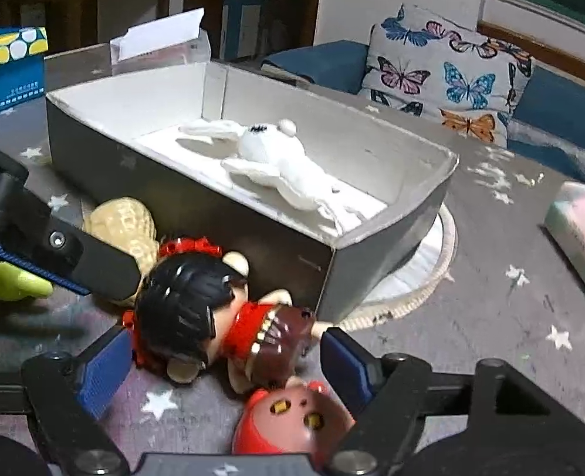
Prompt: Which is farther from the spot the photo was taken from, the spot at [584, 280] or the spot at [357, 90]?
Response: the spot at [357, 90]

Prompt: What's the range from the camera to the spot at [429, 171]? Give it in cm.
Response: about 33.9 centimetres

Prompt: Between the spot at [423, 325] and the spot at [127, 242], which is nearer the lens?
Response: the spot at [127, 242]

Prompt: Need depth of the spot at [189, 156] from the camera. Give it in cm.
Response: about 39.2 centimetres

Prompt: Find the real distance, not the image one, between the spot at [189, 156] and the spot at [405, 80]. Give it in cm.
Response: about 140.0 centimetres

Prompt: i need the depth for the spot at [405, 80]
Give it in cm.
Response: about 157.0 centimetres

